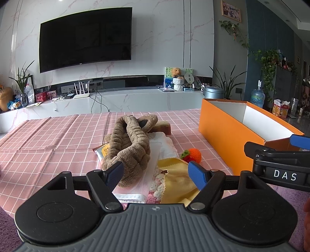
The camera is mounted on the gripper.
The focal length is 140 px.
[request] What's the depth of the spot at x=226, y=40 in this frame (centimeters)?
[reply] 172.9 centimeters.
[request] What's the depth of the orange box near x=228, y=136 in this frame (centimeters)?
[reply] 31.8 centimeters.
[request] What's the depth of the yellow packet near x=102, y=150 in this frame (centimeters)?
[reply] 33.2 centimeters.
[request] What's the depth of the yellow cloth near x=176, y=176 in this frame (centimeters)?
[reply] 23.4 centimeters.
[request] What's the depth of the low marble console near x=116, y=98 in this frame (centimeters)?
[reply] 154.0 centimeters.
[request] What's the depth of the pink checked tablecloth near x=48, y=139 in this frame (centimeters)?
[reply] 42.2 centimeters.
